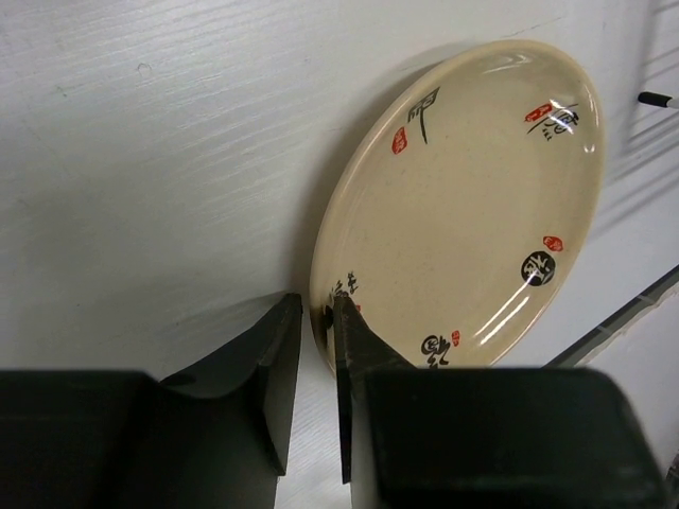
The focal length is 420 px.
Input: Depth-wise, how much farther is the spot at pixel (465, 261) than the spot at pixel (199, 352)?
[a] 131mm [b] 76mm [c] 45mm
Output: [c]
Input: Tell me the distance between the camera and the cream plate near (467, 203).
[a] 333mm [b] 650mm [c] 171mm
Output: [c]
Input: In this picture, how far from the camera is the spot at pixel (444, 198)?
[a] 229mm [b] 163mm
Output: [b]
